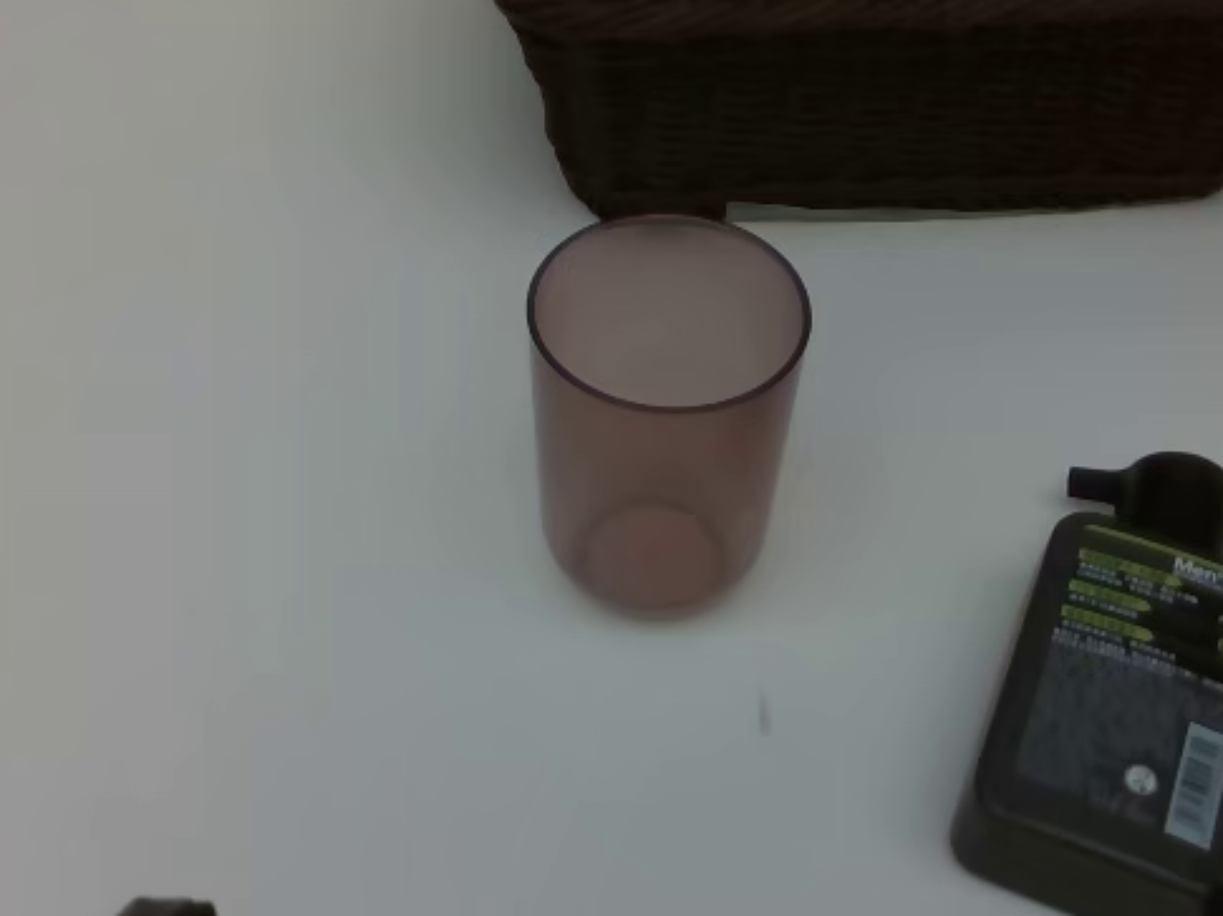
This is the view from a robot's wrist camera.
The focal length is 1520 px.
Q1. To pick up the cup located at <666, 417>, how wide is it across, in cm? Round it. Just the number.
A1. 7

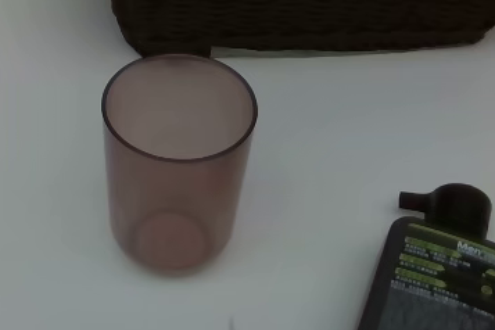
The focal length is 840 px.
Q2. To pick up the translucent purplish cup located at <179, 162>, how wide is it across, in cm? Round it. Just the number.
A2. 6

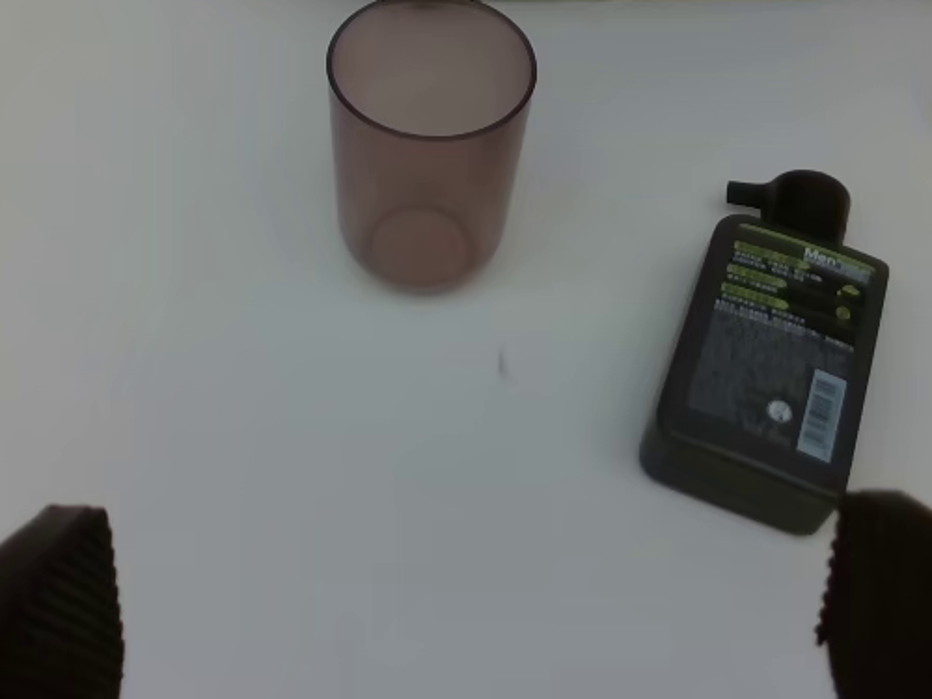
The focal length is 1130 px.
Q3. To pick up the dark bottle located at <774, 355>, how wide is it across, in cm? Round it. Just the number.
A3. 6

